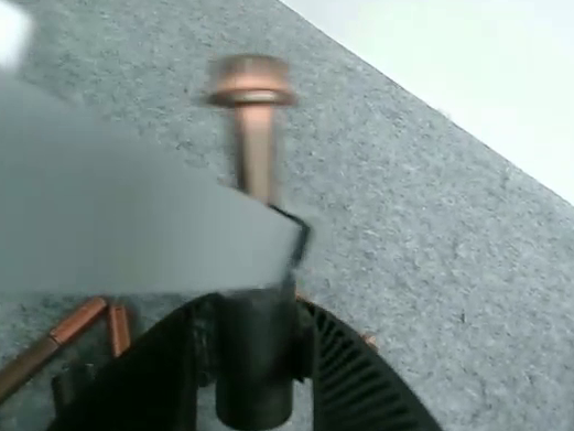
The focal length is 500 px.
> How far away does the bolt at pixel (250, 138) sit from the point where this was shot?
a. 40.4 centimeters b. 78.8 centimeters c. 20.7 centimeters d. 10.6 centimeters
d
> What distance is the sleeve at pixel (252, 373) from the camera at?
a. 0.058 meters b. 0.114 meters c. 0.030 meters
b
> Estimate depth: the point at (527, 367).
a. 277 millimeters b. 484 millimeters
a
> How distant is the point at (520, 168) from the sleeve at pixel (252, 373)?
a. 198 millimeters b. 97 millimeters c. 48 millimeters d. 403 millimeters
d
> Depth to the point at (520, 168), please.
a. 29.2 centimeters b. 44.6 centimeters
b
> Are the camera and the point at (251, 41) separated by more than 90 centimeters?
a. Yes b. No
b
